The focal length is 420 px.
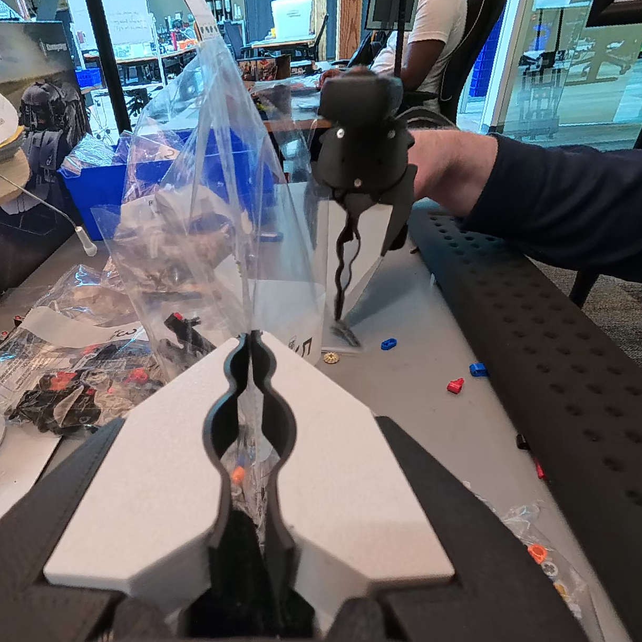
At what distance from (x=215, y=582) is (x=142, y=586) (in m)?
0.17

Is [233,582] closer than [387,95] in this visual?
Yes

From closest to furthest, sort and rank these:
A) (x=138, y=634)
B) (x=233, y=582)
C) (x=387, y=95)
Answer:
(x=138, y=634) → (x=233, y=582) → (x=387, y=95)

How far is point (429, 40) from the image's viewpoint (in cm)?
186.6

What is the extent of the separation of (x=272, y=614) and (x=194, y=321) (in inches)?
5.77

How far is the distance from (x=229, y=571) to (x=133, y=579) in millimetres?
171

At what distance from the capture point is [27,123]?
0.55m

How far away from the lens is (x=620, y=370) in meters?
0.33

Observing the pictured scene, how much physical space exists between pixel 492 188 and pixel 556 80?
4.73 m

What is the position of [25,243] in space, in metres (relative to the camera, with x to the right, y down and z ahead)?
(-0.398, -0.100, 0.528)

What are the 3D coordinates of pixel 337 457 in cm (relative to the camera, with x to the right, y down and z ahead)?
(0.2, 2.8, 8.3)

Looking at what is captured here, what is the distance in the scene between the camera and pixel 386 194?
380 mm

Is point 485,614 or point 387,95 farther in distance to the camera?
point 387,95

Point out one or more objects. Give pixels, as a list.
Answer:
- clear bag [212, 181]

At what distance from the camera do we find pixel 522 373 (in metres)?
0.33

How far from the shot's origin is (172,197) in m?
0.19

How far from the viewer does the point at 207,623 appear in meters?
0.18

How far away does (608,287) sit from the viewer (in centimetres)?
202.2
